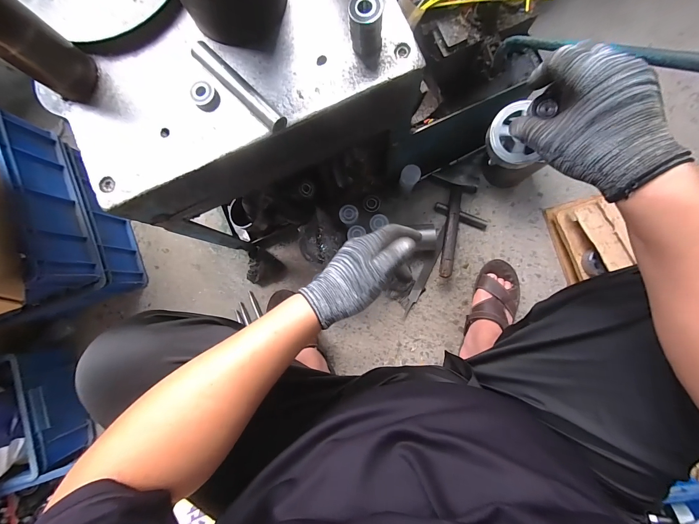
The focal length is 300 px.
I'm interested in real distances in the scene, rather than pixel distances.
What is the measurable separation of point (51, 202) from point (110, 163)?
0.41 meters

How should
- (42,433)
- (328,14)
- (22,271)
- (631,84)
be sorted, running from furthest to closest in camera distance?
(42,433) > (22,271) > (328,14) > (631,84)

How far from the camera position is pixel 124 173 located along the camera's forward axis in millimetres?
390

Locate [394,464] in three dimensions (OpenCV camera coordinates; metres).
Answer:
(0.041, 0.182, 0.268)

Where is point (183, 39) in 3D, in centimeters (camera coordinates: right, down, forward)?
(-22.1, -29.6, 39.5)

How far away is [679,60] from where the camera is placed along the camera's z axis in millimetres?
229

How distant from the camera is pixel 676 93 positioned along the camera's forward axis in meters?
0.78

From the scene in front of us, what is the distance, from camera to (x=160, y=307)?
2.687 feet

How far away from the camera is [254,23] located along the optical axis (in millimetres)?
375

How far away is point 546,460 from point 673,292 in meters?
0.18

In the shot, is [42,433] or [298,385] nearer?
[298,385]

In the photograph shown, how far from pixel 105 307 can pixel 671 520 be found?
139.2cm

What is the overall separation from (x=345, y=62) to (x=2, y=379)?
993 millimetres

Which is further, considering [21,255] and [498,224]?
[498,224]

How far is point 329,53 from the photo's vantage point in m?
0.39

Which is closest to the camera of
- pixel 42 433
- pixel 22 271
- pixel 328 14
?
pixel 328 14

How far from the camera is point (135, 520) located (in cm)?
21.7

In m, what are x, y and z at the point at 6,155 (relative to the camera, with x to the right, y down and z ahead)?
(-0.678, -0.210, 0.588)

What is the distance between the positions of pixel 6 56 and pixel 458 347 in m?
0.91

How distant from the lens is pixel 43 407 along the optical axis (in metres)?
0.70

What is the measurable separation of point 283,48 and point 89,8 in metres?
0.25

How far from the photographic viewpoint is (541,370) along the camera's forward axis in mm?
372

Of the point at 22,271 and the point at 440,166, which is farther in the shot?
the point at 440,166
